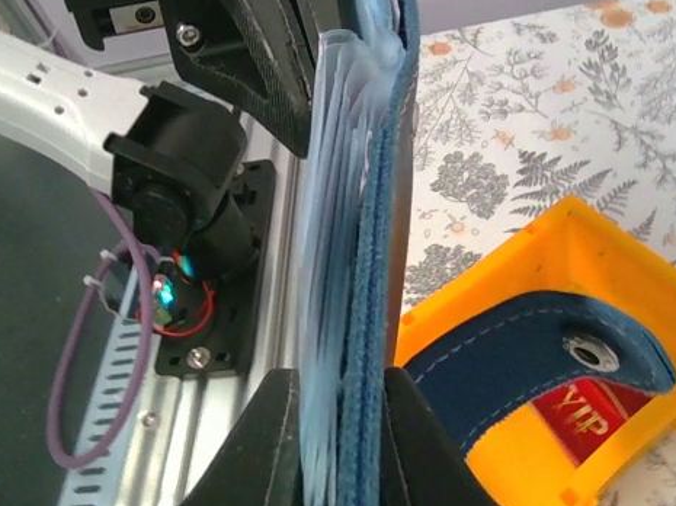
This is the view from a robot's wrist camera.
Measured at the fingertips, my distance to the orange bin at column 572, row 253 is 31 cm.
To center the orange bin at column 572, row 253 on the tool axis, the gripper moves 13 cm right and 13 cm down.
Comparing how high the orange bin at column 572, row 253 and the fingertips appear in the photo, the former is higher.
